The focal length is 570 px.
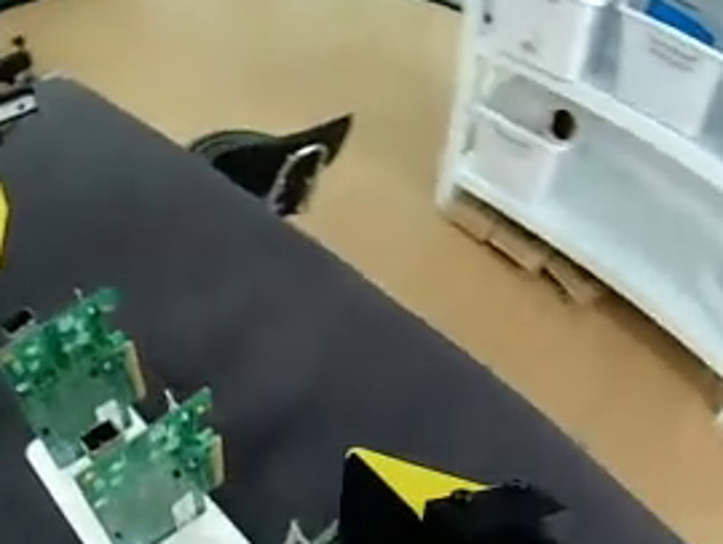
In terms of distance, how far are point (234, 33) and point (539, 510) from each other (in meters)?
2.802

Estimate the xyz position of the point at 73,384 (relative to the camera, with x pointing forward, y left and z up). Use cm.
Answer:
(25.8, 14.4, -6.0)

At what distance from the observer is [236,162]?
3.101 ft

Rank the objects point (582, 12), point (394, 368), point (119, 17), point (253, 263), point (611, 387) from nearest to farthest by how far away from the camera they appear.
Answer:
point (394, 368) < point (253, 263) < point (582, 12) < point (611, 387) < point (119, 17)

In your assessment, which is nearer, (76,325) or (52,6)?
(76,325)

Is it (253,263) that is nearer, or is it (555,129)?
(253,263)

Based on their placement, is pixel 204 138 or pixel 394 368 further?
pixel 204 138

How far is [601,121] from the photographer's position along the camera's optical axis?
1.707 metres

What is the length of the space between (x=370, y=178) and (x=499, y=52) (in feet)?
2.075

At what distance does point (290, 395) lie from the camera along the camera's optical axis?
1.282 ft

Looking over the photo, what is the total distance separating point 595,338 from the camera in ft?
4.792

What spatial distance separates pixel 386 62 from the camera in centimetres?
245.8

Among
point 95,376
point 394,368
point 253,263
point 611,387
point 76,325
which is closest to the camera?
point 76,325

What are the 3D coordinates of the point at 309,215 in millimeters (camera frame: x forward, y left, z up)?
(1656, 152, 164)

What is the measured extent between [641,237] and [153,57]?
210.3 cm

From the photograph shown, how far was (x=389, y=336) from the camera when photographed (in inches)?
17.37

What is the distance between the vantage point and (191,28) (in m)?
2.563

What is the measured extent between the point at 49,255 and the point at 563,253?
1460mm

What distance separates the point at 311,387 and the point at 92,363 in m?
0.174

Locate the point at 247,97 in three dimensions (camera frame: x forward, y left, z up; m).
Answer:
(2.107, 0.419, 0.680)

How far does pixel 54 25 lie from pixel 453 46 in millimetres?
2144

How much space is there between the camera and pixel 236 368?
1.314ft

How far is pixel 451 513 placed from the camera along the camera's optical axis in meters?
0.083
